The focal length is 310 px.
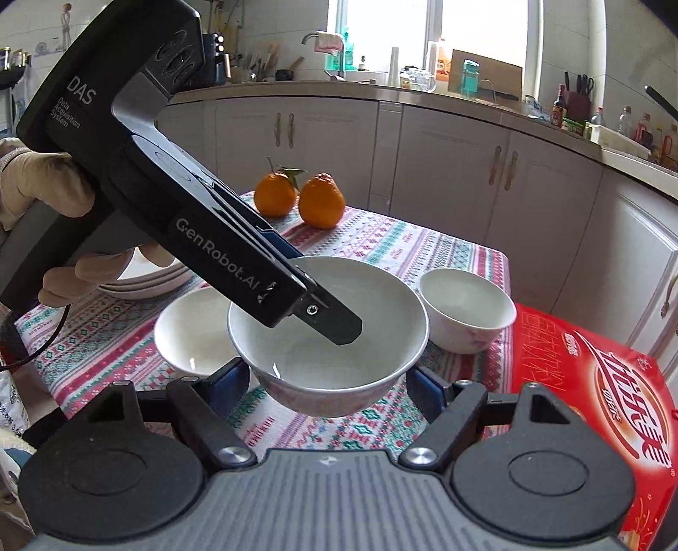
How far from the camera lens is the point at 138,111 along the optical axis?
4.28 inches

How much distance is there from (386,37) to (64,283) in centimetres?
178.4

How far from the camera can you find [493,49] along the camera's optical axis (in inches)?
41.64

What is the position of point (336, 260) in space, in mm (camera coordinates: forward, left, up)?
(189, -5, 18)

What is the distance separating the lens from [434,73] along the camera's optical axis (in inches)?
45.64

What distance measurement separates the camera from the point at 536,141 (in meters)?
0.79

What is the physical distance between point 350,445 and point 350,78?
163.7 centimetres

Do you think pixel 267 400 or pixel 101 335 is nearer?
pixel 267 400

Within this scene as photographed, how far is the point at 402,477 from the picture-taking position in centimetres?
4.9

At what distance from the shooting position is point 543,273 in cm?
100.2

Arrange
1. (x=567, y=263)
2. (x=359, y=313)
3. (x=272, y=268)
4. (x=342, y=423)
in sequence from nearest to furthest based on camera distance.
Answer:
(x=272, y=268) → (x=359, y=313) → (x=342, y=423) → (x=567, y=263)

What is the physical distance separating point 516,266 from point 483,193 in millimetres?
311

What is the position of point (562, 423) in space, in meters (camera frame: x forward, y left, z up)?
(0.062, -0.063, -0.035)

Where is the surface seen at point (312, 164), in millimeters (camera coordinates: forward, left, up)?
(1179, 64, 501)

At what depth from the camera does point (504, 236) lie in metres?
1.01

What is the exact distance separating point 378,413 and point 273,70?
5.944 ft

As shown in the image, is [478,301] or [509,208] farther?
[509,208]

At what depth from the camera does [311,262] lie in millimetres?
187

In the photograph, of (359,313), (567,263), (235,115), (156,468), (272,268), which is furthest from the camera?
(235,115)

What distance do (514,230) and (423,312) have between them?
1061 millimetres

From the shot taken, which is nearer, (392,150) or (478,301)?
(478,301)

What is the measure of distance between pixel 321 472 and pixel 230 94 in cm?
143.2

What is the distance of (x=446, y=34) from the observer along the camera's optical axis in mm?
1112
